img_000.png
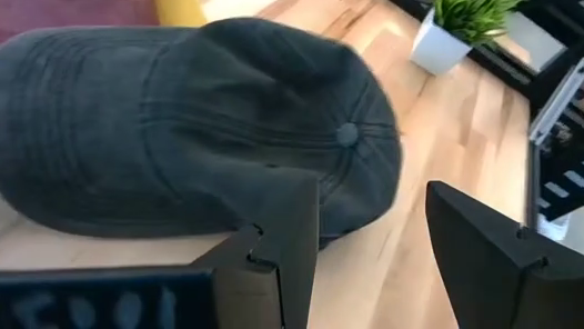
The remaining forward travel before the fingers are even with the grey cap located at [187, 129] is 10 centimeters.
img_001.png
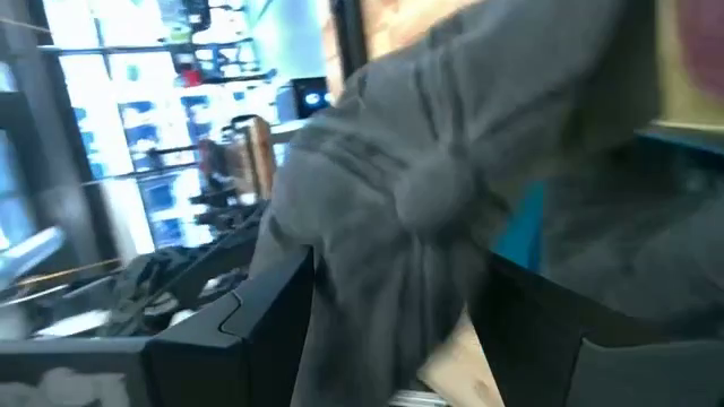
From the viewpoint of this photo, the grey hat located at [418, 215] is 9 centimeters away.
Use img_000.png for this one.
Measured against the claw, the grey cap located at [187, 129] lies left.
